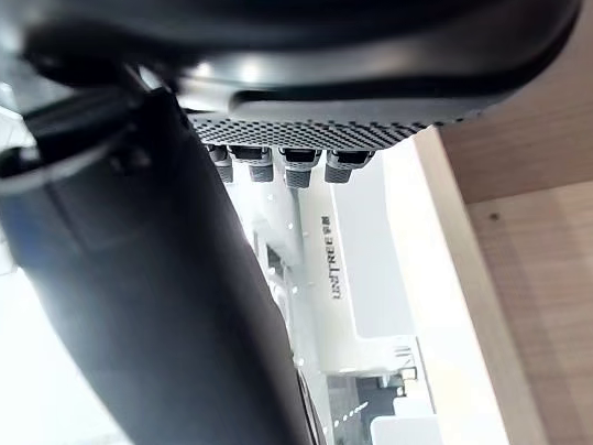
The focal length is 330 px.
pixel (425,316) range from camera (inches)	8
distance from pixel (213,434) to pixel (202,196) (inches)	2
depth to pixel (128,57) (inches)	2
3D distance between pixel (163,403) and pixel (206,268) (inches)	1
